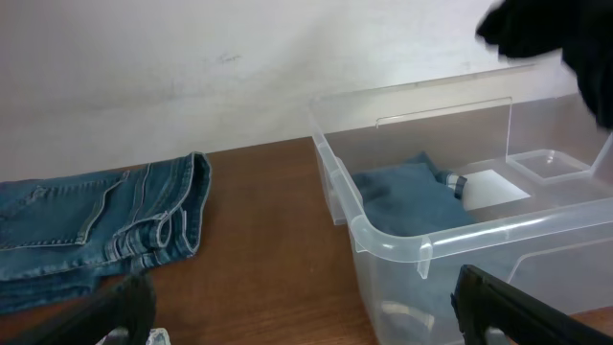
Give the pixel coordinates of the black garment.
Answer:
[546, 28]

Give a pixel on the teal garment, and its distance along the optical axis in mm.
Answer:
(412, 192), 328 mm

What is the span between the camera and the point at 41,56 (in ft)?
1.669

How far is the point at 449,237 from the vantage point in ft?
0.438

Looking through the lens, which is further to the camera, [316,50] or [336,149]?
[316,50]

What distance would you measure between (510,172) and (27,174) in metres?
0.846

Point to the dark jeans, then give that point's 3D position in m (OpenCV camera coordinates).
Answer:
[96, 230], at (-0.246, 0.067, 0.359)

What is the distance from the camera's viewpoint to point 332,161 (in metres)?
0.206

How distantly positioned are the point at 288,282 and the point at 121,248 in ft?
0.601

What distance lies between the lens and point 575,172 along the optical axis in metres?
0.418

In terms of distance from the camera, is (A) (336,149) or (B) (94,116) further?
(B) (94,116)

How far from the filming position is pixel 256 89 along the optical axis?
58.1 centimetres

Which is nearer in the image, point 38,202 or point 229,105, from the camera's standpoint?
point 38,202

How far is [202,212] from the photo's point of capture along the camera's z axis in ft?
1.453

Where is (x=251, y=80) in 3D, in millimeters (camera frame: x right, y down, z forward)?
(-103, -171, 572)

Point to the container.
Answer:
(420, 243)

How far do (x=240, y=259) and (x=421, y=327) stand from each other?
8.23 inches

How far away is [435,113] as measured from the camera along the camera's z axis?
16.23 inches

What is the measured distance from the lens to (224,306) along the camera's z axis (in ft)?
0.981

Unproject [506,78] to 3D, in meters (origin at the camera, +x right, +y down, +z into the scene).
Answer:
(0.260, -0.125, 0.404)

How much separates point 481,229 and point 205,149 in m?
0.569
